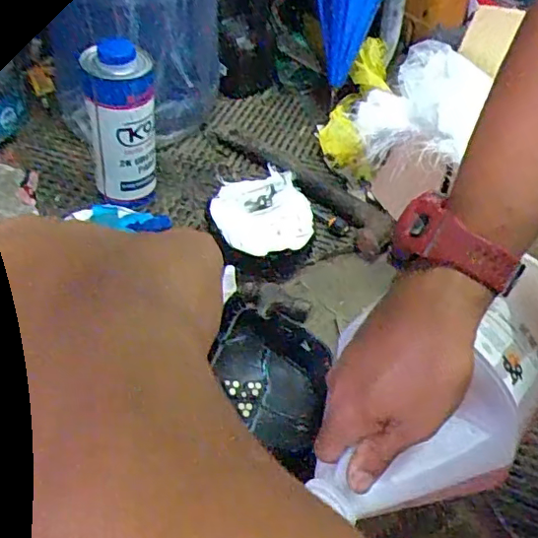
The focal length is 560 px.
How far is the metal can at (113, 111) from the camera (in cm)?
73.2
